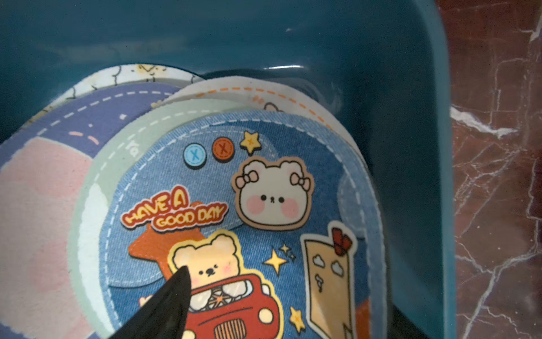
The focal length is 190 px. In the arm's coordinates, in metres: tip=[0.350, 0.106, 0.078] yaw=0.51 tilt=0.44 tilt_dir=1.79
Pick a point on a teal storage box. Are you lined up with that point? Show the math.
Teal storage box: pixel (55, 32)
Spot straight below the gripper: (261, 250)
Gap right in the picture: about -0.104 m
Gap up in the picture: about 0.111 m
Picture right, in the arm's axes = (cos(yaw), sin(yaw)) = (cos(0.51), sin(0.51)) = (0.873, 0.488)
Picture up, in the arm's axes = (-sin(yaw), cos(yaw)) = (-0.488, 0.873)
Move = gap right * picture right + gap up * picture up = -0.104 * (0.873, 0.488) + 0.111 * (-0.488, 0.873) = (-0.145, 0.046) m
Target = tip + move = (0.350, 0.106) + (-0.145, 0.046) = (0.205, 0.152) m
Distance to move = sqrt((-0.145)^2 + 0.046^2) = 0.152 m
Lined up (within 0.02 m)? 0.152 >= 0.02, so no
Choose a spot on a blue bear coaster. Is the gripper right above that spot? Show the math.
Blue bear coaster: pixel (245, 200)
Spot straight below the gripper: (261, 250)
Gap right in the picture: about -0.010 m
Gap up in the picture: about 0.029 m
Picture right, in the arm's axes = (cos(yaw), sin(yaw)) = (cos(0.51), sin(0.51)) = (0.873, 0.488)
Picture up, in the arm's axes = (-sin(yaw), cos(yaw)) = (-0.488, 0.873)
Move = gap right * picture right + gap up * picture up = -0.010 * (0.873, 0.488) + 0.029 * (-0.488, 0.873) = (-0.023, 0.020) m
Target = tip + move = (0.350, 0.106) + (-0.023, 0.020) = (0.327, 0.126) m
Distance to move = sqrt((-0.023)^2 + 0.020^2) = 0.030 m
Lined up (within 0.02 m)? 0.030 >= 0.02, so no
